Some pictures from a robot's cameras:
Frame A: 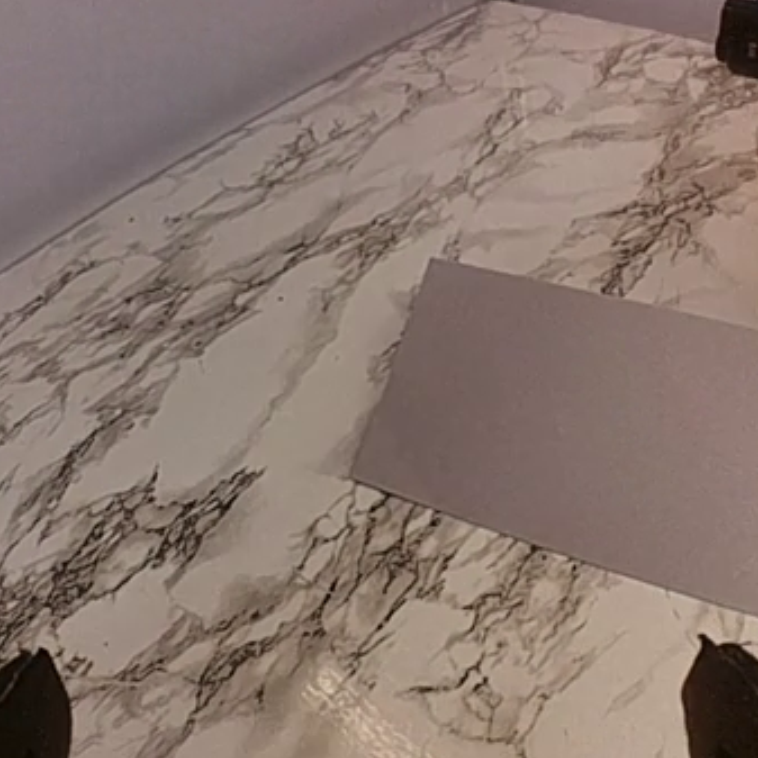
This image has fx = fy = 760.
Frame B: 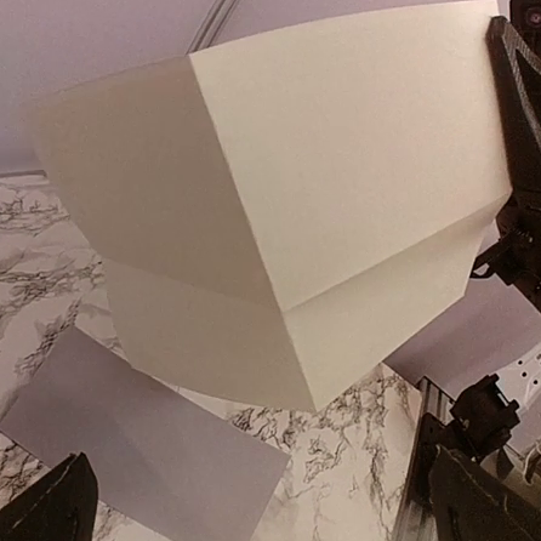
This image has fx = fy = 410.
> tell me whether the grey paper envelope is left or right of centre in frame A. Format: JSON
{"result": "right"}
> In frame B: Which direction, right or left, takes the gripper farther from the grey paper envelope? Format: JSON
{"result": "right"}
